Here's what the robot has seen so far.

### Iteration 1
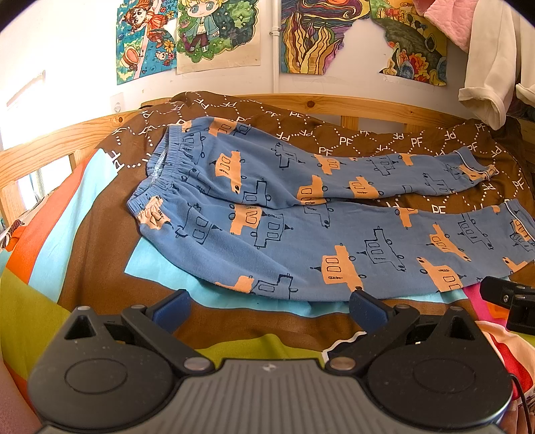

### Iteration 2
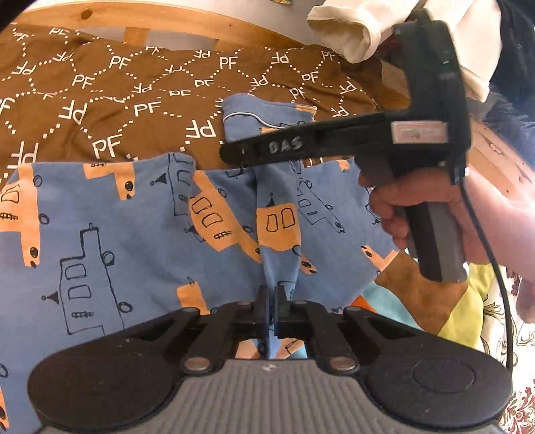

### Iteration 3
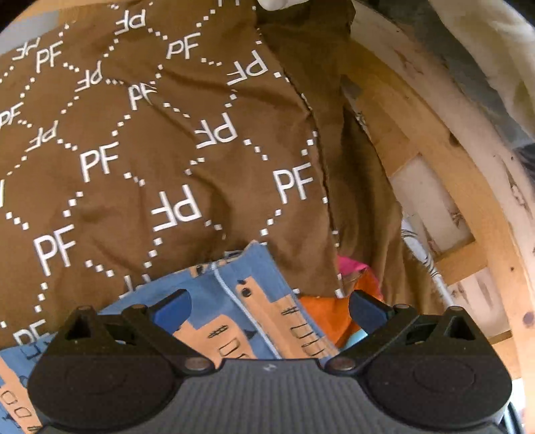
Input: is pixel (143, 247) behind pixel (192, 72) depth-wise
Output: No.
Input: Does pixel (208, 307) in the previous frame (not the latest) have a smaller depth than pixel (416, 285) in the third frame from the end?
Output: Yes.
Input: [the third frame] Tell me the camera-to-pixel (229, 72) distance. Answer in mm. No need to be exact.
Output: 184 mm.
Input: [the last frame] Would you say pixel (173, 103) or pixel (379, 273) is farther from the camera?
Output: Pixel (379, 273).
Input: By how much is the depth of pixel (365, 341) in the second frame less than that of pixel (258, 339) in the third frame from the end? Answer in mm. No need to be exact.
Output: 119 mm.
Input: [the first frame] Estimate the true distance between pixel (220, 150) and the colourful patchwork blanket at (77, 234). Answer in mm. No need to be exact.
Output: 268 mm.
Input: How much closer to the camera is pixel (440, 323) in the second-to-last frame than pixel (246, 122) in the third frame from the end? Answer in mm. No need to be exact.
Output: 271 mm.
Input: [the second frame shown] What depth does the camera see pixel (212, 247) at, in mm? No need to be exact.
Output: 193 mm.
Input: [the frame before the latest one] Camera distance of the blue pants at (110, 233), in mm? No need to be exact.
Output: 159 mm.
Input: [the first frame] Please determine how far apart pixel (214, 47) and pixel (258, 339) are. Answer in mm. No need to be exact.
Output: 796 mm.
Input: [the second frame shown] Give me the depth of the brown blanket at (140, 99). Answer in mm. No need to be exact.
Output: 262 mm.
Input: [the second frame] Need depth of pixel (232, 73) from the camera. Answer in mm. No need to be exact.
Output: 394 mm.
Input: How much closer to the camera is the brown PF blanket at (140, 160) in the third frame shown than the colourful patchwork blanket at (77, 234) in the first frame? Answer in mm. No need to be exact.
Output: 26 mm.
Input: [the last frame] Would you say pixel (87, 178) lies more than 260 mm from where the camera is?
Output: No.
